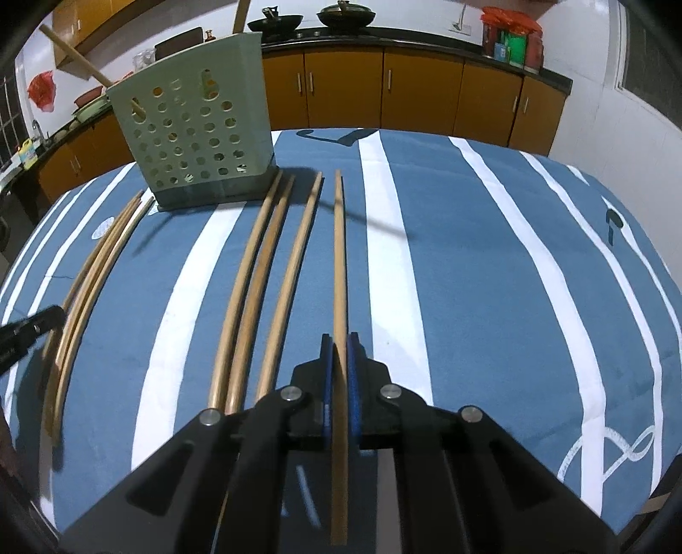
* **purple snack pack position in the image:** No purple snack pack in this image
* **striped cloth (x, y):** (469, 298)
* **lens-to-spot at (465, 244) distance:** 18 cm
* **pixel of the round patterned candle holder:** No round patterned candle holder in this image
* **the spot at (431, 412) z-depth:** 7 cm
